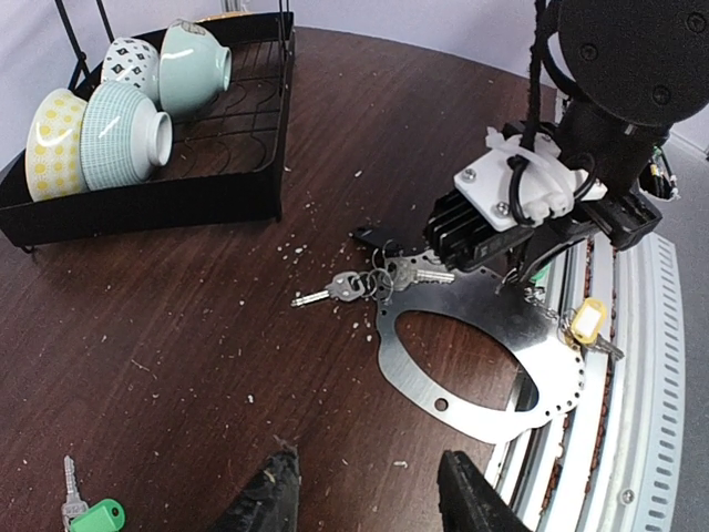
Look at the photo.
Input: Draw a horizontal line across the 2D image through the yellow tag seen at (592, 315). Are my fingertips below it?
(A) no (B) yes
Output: B
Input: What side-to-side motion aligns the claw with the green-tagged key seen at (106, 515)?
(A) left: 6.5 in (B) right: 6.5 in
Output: A
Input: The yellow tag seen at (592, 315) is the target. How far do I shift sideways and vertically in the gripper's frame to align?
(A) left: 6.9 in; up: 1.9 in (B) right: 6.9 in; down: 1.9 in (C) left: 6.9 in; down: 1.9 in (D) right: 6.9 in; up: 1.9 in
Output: B
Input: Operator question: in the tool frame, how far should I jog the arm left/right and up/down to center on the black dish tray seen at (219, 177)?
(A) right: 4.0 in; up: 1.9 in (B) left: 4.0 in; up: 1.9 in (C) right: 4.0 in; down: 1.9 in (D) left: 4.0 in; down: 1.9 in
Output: B
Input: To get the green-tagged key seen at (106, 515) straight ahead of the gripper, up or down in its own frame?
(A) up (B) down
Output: B
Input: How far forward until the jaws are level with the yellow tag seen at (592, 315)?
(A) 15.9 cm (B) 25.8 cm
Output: A
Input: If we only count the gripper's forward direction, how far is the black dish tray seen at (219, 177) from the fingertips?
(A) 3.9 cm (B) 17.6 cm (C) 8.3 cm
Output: B
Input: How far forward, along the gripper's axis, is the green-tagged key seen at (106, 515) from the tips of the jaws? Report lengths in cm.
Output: 1.9 cm.
